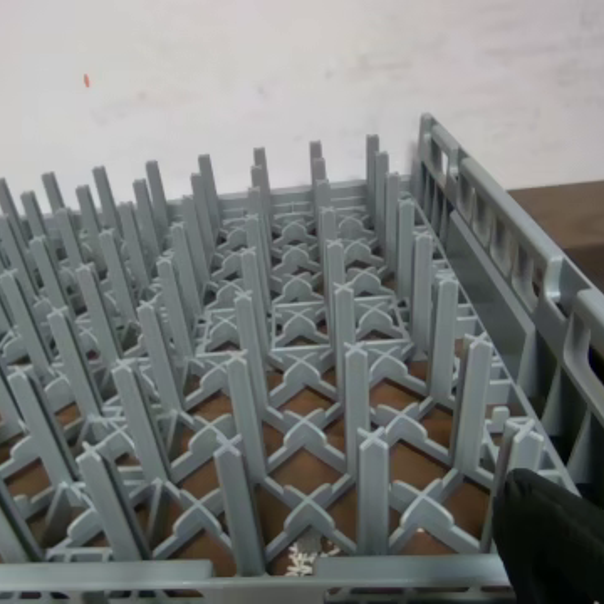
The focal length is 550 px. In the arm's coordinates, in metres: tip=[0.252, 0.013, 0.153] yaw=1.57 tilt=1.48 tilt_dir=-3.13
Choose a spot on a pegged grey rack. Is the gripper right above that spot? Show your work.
Pegged grey rack: pixel (230, 378)
Going straight down, the gripper lands: below the image
Error right in the image ≈ -0.015 m
Error up in the image ≈ 0.138 m
Image right, in the arm's axes = (cos(yaw), sin(yaw)) = (cos(1.57), sin(1.57)) = (0.001, 1.000)
Image up, in the arm's axes = (-sin(yaw), cos(yaw)) = (-1.000, 0.001)
Move = error right × image right + error up × image up = -0.015 × (0.001, 1.000) + 0.138 × (-1.000, 0.001) = (-0.138, -0.015) m
Target = tip + move = (0.252, 0.013) + (-0.138, -0.015) = (0.114, -0.002) m
Length of the move = √((-0.138)² + (-0.015)²) = 0.139 m
Lined up (within 0.02 m)? 0.139 ≥ 0.02, so no
